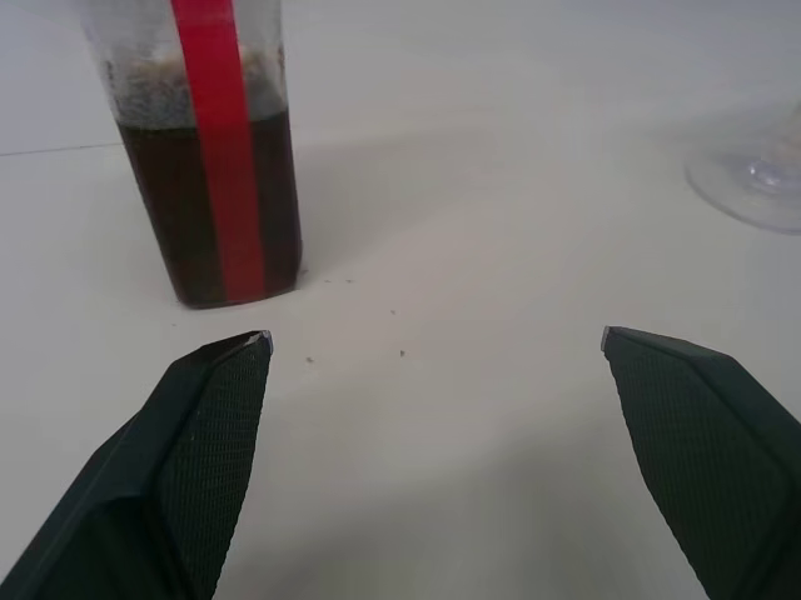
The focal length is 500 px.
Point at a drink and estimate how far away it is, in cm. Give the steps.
Position in the image: (170, 213)
Edge pixels: (128, 155), (290, 141)
Size in the image = √((290 - 128)² + (155 - 141)²) = 163 px
Physical size ≈ 4.2 cm
Distance = focal length × physical size / size in the image = 500 × 4.2 / 163 = 12.9 cm
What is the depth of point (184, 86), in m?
0.118
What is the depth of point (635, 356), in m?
0.091
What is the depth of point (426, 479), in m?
0.116
